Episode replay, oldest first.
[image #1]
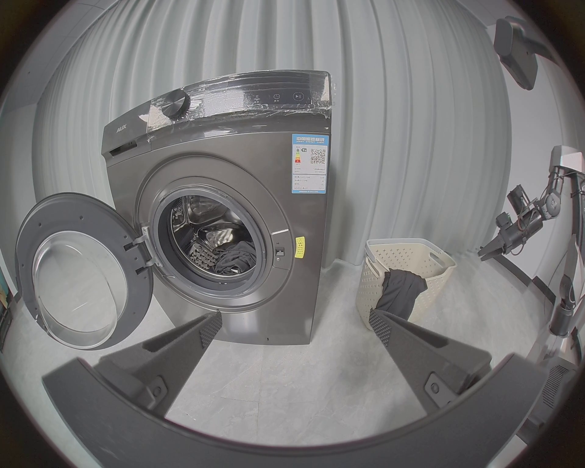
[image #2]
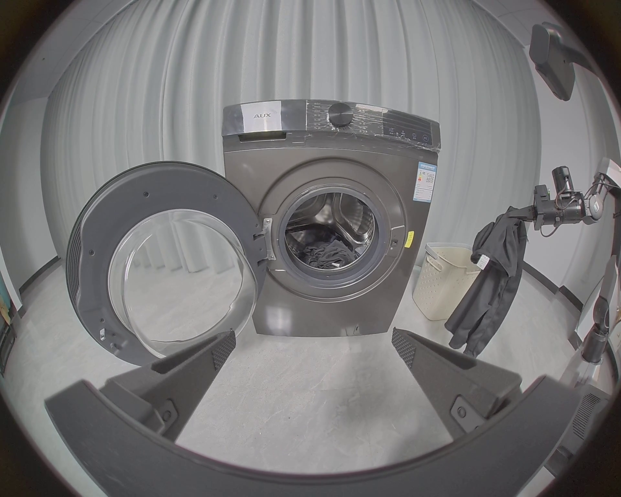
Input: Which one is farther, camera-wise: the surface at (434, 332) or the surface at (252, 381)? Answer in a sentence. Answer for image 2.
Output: From the camera's viewpoint, the farther of the surface at (434, 332) and the surface at (252, 381) is the surface at (434, 332).
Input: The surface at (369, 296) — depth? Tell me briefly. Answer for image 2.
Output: The depth of the surface at (369, 296) is 57.2 centimetres.
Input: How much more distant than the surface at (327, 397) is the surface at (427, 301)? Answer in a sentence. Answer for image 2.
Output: The range offset of the surface at (427, 301) beyond the surface at (327, 397) is 28.6 centimetres.
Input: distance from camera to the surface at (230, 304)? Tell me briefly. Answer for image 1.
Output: The surface at (230, 304) sits 44.6 centimetres from the camera.
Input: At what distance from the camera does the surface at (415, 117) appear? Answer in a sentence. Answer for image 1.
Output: Along the camera's viewing axis, the surface at (415, 117) is 66.1 centimetres out.
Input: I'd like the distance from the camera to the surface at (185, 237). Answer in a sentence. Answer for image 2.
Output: The range from the camera to the surface at (185, 237) is 96.3 centimetres.
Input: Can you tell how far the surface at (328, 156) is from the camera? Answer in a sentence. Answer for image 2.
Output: From where the picture was taken, the surface at (328, 156) is about 37.5 centimetres away.
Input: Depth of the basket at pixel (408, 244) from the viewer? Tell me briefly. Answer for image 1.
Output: The basket at pixel (408, 244) sits 67.3 centimetres from the camera.
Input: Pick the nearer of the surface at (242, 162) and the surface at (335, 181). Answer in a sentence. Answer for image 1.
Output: Of the surface at (242, 162) and the surface at (335, 181), the one in front from the camera's view is the surface at (242, 162).
